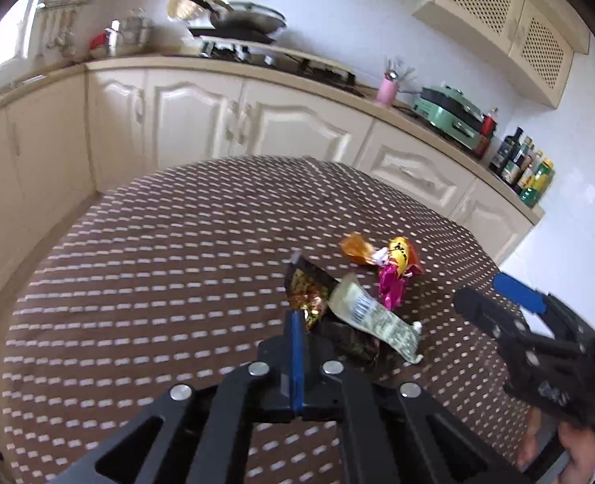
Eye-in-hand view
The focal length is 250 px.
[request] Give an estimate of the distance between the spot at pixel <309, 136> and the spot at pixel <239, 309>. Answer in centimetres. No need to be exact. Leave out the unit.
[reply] 68
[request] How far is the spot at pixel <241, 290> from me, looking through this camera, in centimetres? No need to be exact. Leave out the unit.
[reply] 16
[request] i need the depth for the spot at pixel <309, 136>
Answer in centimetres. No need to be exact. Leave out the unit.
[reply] 72
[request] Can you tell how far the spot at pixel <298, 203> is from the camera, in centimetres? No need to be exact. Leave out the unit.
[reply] 25
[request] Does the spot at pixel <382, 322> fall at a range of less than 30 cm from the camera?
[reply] yes
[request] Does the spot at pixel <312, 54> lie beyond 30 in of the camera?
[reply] yes
